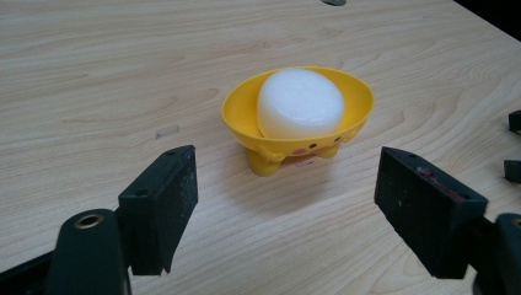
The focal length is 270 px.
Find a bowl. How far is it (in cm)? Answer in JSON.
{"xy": [242, 110], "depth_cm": 21.1}
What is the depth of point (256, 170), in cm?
22.3
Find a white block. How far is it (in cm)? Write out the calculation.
Location: (299, 103)
Edge pixels: (257, 103), (343, 103)
Size in pixels = 343 − 257 = 86 px
Physical size ≈ 6.4 cm
Distance = focal length × physical size ÷ size in pixels = 270 × 6.4 ÷ 86 = 20.1 cm
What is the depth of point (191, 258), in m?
0.181
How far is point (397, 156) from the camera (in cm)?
8.8
